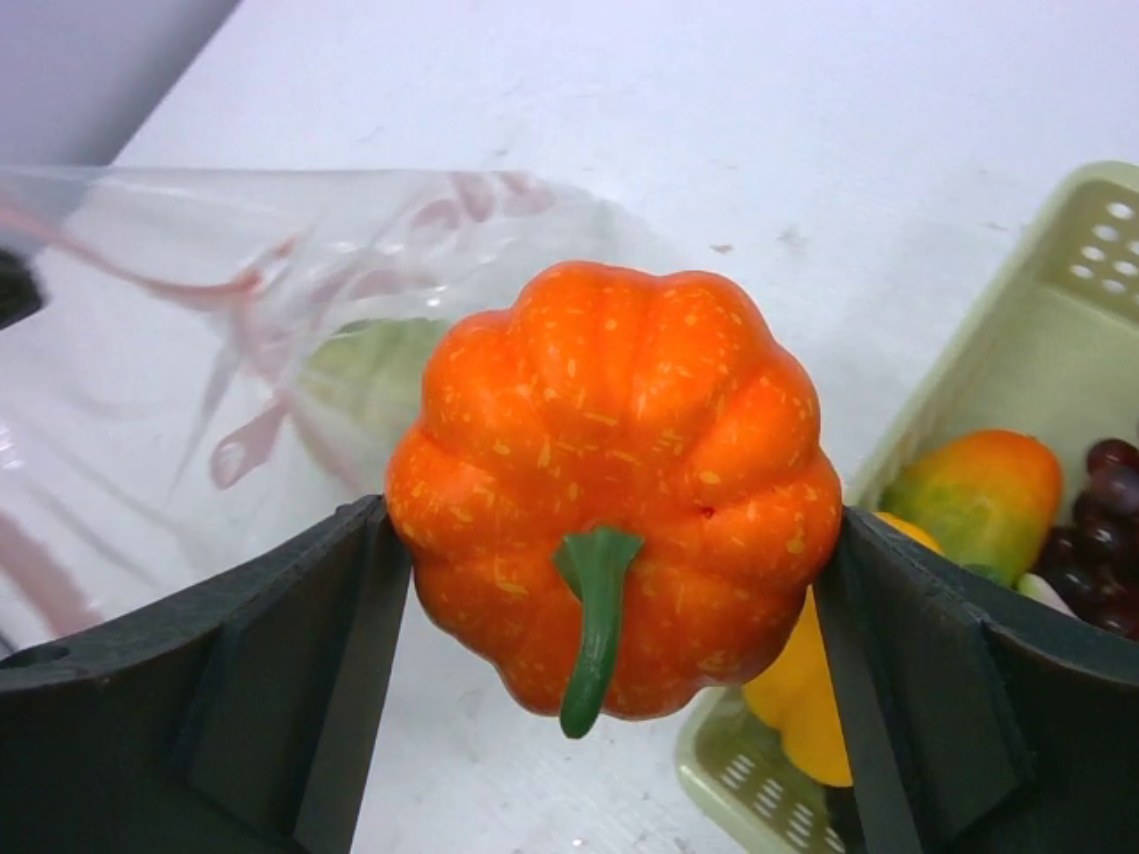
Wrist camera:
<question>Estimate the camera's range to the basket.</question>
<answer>36.3 cm</answer>
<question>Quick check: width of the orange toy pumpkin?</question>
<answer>7.0 cm</answer>
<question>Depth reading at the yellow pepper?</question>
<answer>24.7 cm</answer>
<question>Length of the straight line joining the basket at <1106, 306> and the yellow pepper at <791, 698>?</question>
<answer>25.4 cm</answer>
